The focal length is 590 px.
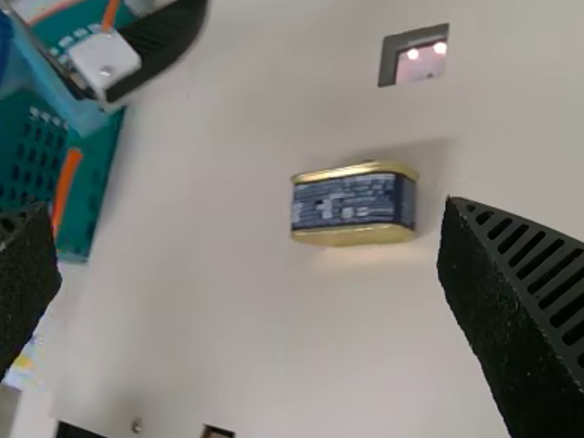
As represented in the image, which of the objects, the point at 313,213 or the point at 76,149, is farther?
the point at 76,149

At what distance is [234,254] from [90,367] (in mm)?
228

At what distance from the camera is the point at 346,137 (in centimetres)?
52.3

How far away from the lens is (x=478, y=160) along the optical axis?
1.449ft

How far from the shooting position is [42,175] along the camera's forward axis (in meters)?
0.890

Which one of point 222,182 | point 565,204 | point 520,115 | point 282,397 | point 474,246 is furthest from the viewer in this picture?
point 222,182

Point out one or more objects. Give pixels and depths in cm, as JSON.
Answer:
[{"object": "can", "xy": [353, 206], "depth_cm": 43.5}]

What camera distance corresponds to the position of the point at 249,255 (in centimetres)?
55.1

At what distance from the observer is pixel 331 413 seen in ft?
1.490

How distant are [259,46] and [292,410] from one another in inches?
14.71

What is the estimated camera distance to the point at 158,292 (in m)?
0.611

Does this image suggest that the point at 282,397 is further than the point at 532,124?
Yes

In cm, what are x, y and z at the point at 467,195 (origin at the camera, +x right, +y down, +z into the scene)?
(13.1, -1.7, 43.9)

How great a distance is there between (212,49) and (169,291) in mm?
280

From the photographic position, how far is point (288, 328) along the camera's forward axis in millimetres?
501

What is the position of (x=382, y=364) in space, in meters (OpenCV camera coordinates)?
(0.068, 0.110, 0.442)

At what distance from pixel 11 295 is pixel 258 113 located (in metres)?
0.511

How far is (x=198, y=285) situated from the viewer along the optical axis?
579 mm
